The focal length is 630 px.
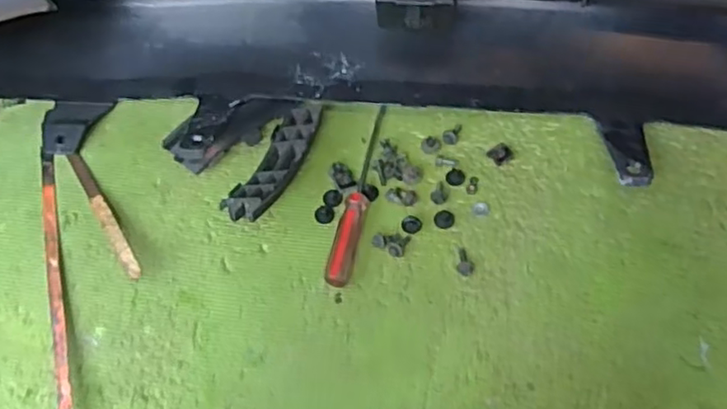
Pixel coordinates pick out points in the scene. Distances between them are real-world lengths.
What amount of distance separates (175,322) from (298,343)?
0.116m

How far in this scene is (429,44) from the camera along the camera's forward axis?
67.6 cm

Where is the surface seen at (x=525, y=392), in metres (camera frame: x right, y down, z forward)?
(0.136, 0.158, 0.531)

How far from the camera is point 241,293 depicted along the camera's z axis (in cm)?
59.5

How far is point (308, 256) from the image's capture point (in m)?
0.608

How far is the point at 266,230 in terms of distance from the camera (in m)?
0.622

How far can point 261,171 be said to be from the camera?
622 mm

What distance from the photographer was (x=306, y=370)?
56.2 centimetres

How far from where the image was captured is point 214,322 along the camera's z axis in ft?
1.910

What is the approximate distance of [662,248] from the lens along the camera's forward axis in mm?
565

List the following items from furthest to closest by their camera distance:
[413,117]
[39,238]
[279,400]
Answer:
[413,117], [39,238], [279,400]

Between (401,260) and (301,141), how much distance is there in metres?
0.154

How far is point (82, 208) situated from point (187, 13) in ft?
0.775

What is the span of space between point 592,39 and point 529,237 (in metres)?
0.218

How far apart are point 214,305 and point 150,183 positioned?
145mm

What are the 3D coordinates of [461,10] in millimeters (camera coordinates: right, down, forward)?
(103, -205, 666)

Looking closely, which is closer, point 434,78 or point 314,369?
point 314,369

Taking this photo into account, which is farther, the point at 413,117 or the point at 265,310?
the point at 413,117

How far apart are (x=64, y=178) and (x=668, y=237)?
581mm

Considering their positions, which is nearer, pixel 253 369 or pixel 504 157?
pixel 253 369

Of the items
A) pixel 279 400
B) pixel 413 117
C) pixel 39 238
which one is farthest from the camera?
pixel 413 117

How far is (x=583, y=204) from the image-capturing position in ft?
1.960

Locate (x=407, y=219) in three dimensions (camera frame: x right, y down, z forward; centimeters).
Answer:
(4.2, 1.5, 60.6)
